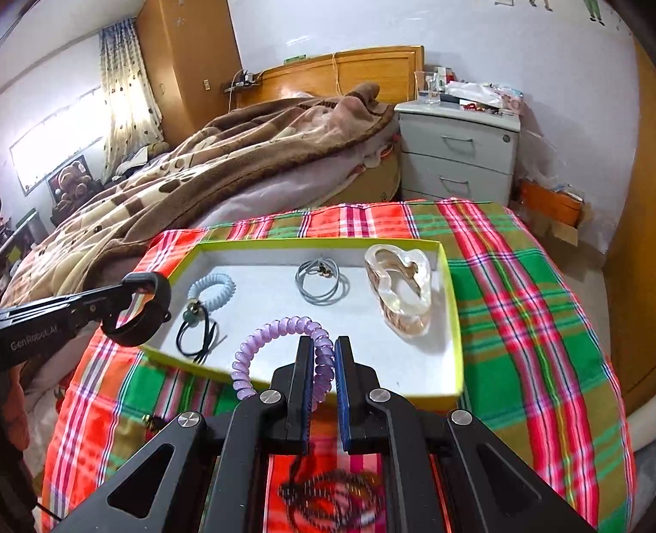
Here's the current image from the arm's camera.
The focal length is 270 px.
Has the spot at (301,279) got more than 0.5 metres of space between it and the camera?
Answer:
no
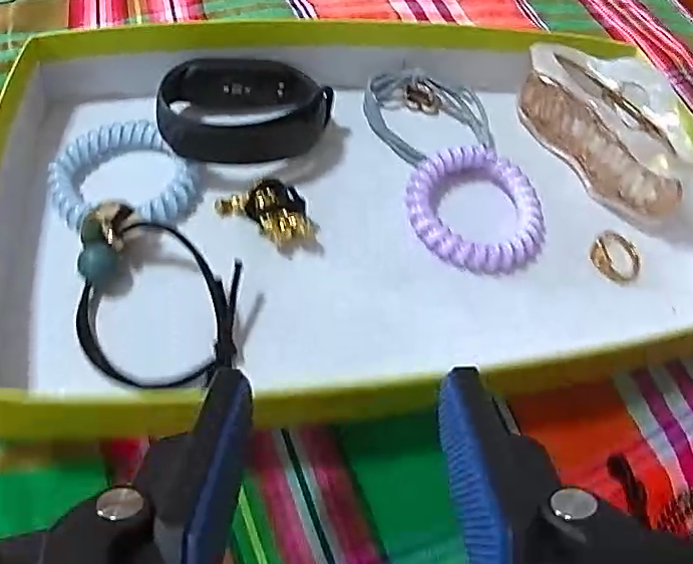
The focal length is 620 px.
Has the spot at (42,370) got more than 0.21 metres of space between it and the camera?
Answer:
no
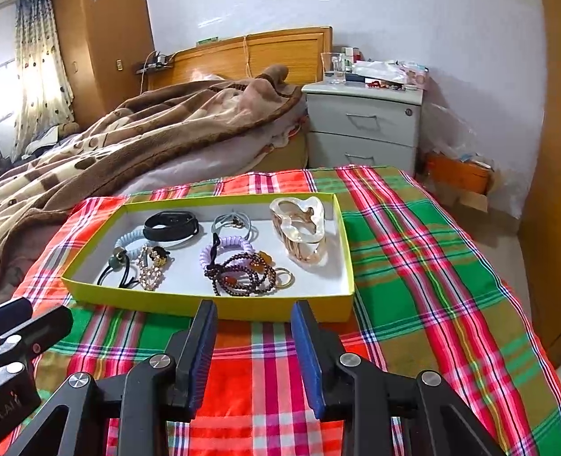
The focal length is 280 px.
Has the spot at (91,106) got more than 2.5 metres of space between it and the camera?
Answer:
no
